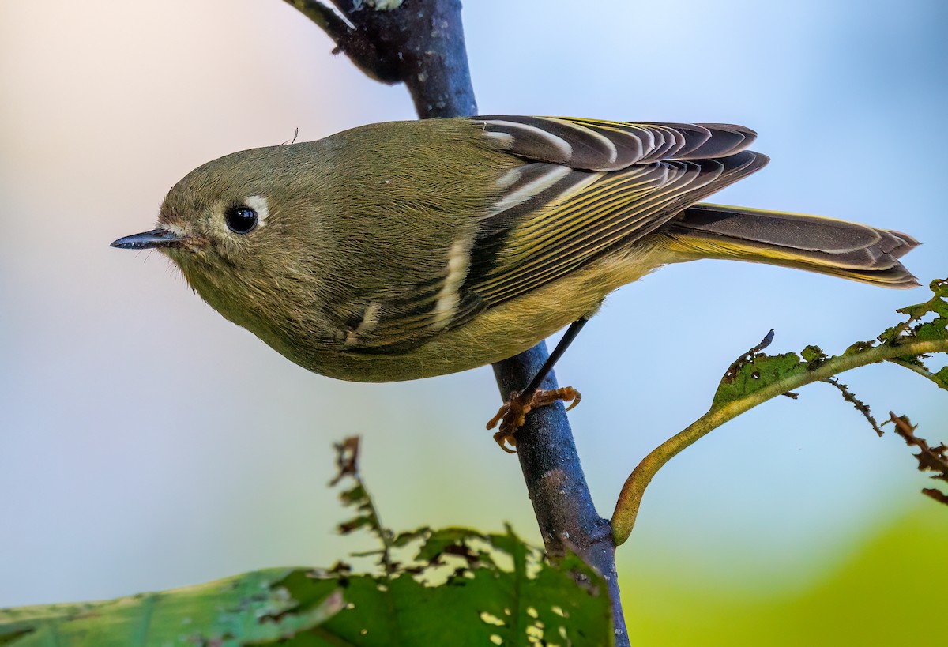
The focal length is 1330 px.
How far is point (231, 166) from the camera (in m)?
0.154
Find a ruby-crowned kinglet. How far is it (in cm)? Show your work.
Location: (470, 236)
Edge pixels: (118, 242), (908, 236)
Apparent size = √((908 - 118)² + (242 - 236)²) = 790 px
Physical size ≈ 9.4 cm
Depth = focal length × physical size / apparent size = 1330 × 9.4 / 790 = 15.8 cm
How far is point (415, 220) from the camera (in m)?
0.155
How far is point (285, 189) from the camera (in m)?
0.157
